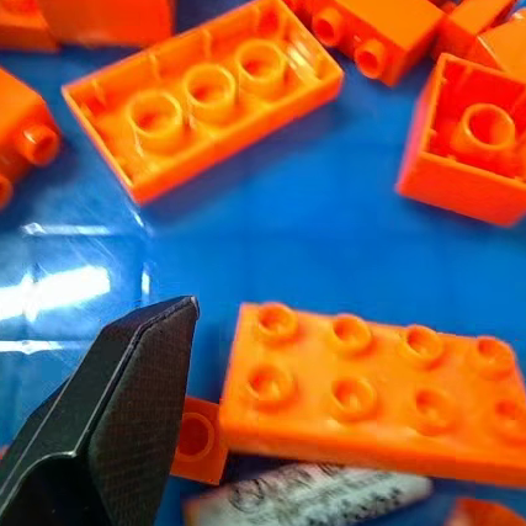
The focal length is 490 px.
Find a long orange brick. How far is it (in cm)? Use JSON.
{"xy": [383, 394], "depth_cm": 9.3}
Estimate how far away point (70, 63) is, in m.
0.127
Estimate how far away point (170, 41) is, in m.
0.119
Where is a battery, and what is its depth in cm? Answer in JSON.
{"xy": [306, 513], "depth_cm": 9.2}
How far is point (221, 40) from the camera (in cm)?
12.6
